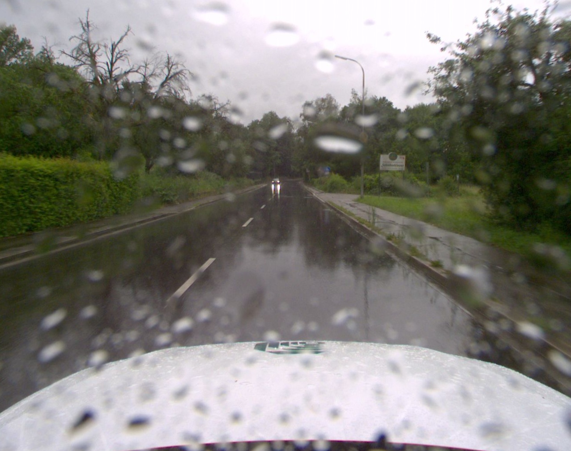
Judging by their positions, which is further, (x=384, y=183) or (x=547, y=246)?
(x=384, y=183)

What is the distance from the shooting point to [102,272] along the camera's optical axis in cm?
1636

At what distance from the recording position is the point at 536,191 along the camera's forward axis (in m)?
9.07

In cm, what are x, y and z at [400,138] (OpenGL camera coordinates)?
(1695, 1284, -6292)

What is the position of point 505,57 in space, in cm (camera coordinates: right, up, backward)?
(419, 318, -797)

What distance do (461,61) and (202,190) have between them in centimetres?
2740

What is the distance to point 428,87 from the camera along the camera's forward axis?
10.7m

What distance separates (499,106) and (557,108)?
1102 millimetres

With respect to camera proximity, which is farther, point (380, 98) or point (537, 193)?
point (380, 98)

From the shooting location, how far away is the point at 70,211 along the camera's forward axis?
14027mm

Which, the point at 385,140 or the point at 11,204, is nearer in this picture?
the point at 11,204

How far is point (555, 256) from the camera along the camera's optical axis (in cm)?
702

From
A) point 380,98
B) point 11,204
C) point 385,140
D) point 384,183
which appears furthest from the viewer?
point 380,98

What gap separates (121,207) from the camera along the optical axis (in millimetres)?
18205

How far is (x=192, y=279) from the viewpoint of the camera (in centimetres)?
670

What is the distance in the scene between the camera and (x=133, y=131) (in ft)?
109

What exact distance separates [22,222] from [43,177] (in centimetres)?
142

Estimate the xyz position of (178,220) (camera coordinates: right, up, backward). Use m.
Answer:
(-6.45, 0.39, -26.19)

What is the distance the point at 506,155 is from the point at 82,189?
12.9 meters

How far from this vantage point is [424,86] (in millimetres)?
10761

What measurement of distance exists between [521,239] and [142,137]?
31.9 meters

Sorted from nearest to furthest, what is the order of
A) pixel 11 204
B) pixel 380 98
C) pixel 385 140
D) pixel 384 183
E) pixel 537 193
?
1. pixel 537 193
2. pixel 11 204
3. pixel 384 183
4. pixel 385 140
5. pixel 380 98

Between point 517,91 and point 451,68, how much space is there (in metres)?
1.48
